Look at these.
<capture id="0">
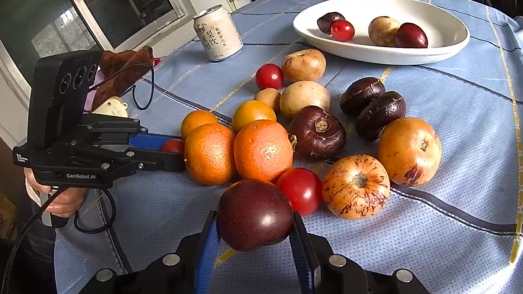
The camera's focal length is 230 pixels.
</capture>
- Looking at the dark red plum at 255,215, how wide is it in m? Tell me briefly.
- About 0.037 m across.
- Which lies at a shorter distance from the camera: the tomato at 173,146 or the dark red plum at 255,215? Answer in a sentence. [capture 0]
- The dark red plum is nearer the lens.
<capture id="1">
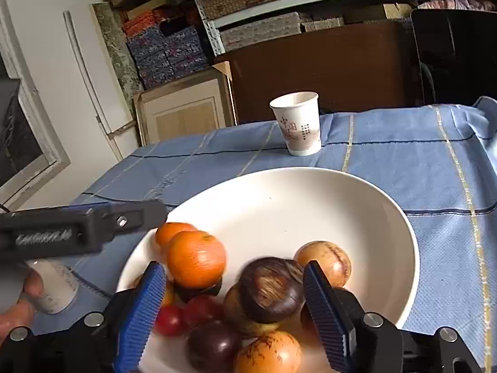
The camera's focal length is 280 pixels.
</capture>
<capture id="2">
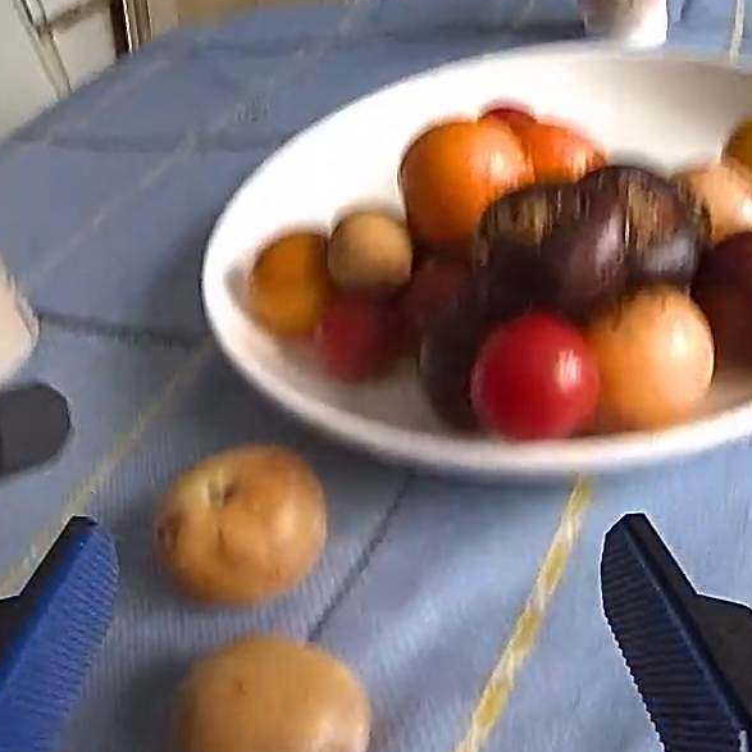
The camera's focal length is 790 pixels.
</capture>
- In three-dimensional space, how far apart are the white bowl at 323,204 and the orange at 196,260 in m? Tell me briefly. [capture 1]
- Close to 0.153 m.
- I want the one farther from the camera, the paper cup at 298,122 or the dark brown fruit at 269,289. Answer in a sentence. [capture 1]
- It's the paper cup.
